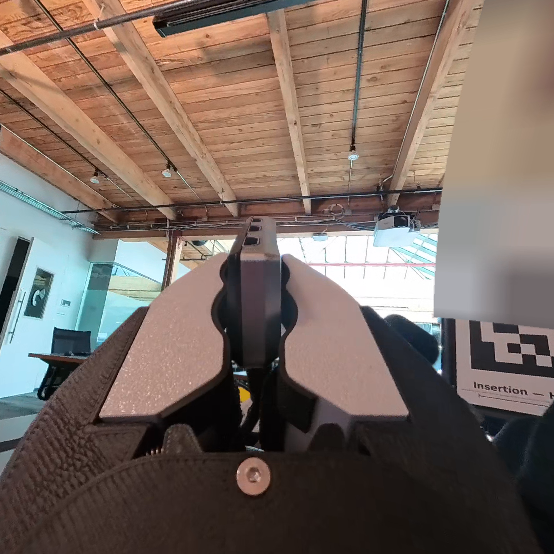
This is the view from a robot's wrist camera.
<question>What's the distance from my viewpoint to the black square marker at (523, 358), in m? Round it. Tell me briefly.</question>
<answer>The depth is 0.6 m.</answer>
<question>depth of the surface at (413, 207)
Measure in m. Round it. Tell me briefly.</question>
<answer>Maybe 4.5 m.</answer>
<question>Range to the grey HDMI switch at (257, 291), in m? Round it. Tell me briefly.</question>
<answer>Somewhere near 0.1 m.</answer>
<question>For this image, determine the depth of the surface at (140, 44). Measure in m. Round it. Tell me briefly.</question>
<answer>I'd estimate 2.4 m.</answer>
